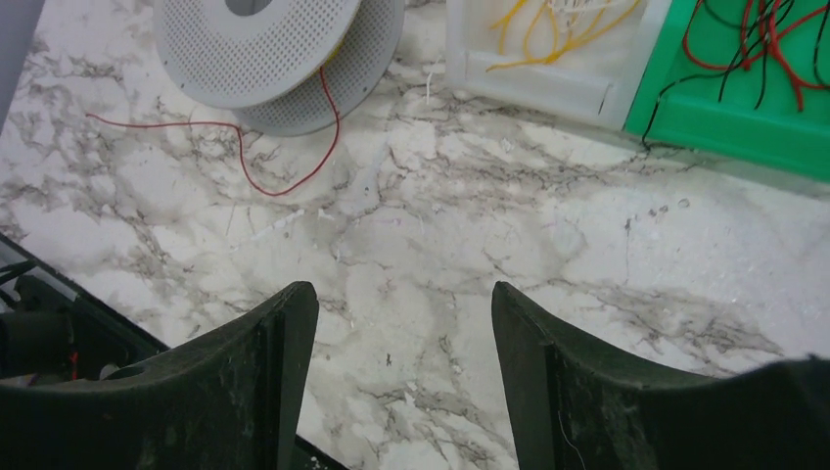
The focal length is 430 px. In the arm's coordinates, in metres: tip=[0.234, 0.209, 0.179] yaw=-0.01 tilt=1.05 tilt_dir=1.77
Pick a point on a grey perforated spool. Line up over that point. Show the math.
Grey perforated spool: pixel (237, 59)
Going straight down, the gripper lands at: (489, 294)
Error right in the image ≈ -0.169 m
Error up in the image ≈ 0.174 m
Image right, in the arm's axes = (cos(yaw), sin(yaw)) = (cos(-0.01), sin(-0.01)) = (1.000, -0.010)
Image up, in the arm's axes = (-sin(yaw), cos(yaw)) = (0.010, 1.000)
Move = error right × image right + error up × image up = -0.169 × (1.000, -0.010) + 0.174 × (0.010, 1.000) = (-0.167, 0.176) m
Target = tip + move = (0.234, 0.209) + (-0.167, 0.176) = (0.067, 0.385) m
Length of the move = √((-0.167)² + 0.176²) = 0.243 m
Lined up before the move (within 0.02 m)? 0.243 ≥ 0.02, so no
